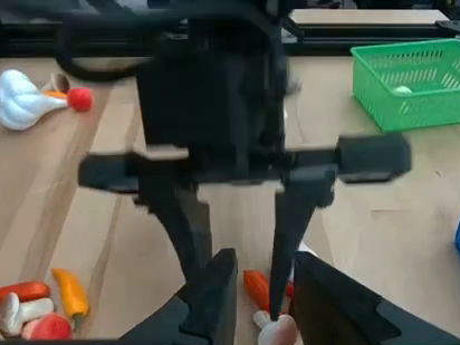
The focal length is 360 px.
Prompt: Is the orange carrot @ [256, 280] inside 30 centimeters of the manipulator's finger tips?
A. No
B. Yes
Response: B.

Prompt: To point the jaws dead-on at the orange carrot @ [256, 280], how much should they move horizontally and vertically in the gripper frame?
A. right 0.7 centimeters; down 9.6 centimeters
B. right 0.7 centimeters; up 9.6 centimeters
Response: A.

